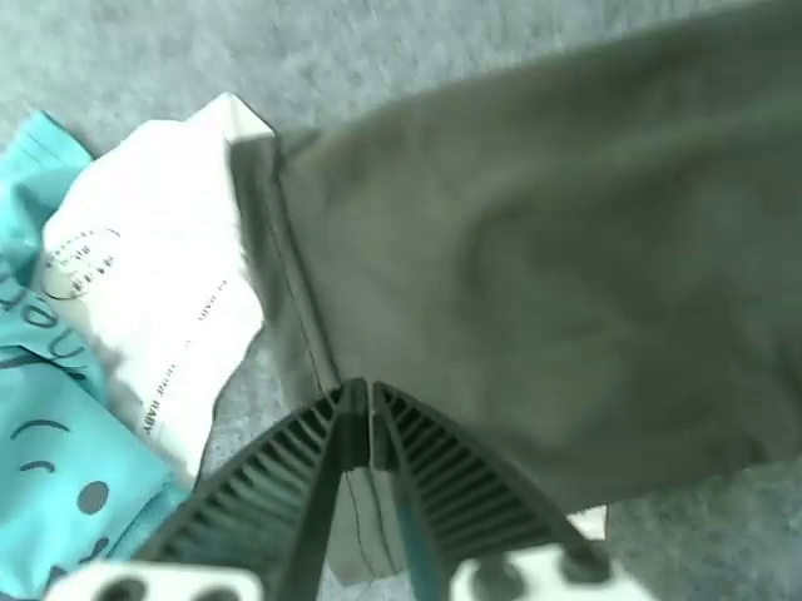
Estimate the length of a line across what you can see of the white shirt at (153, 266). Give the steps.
Real size ≈ 12.6 cm
Opposite edges: (147, 439), (159, 120)
Size in the image = √((159 − 147)² + (439 − 120)²) = 319 px
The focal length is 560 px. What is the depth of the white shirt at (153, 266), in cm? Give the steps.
Depth = focal length × real size ÷ size in the image = 560 × 12.6 ÷ 319 = 22.1 cm
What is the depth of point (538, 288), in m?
0.206
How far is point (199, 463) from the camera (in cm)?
21.4
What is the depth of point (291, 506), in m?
0.090
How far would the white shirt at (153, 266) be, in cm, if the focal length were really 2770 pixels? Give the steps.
Depth = focal length × real size ÷ size in the image = 2770 × 12.6 ÷ 319 = 109.4 cm
